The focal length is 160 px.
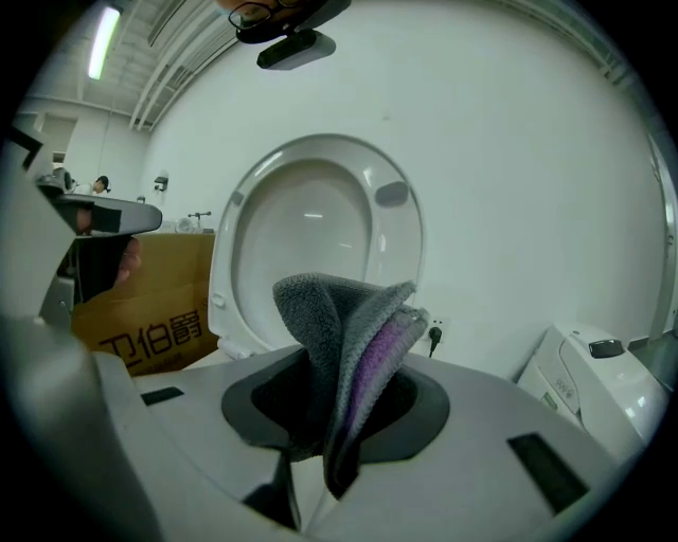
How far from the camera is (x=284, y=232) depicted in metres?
0.237

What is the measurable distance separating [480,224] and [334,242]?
400mm

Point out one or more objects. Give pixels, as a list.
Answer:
- folded grey cloth (339, 319)

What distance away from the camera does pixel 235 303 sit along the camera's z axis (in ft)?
0.872

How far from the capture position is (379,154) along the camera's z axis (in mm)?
190

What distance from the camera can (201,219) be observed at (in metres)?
0.606

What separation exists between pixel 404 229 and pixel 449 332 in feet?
1.256

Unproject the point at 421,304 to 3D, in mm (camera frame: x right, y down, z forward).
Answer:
(220, 101, 398)

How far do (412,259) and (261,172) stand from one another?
292 mm

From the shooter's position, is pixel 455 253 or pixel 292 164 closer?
pixel 292 164

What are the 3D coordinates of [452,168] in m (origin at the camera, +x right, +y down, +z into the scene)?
(0.303, -0.263, 0.334)

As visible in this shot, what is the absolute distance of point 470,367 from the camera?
359mm

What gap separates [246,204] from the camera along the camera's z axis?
25.4cm

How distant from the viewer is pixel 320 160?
8.49 inches

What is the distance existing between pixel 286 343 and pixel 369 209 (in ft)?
0.786

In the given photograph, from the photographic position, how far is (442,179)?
13.69 inches

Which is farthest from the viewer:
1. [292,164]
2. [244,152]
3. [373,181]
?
[244,152]

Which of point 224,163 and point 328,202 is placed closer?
point 328,202
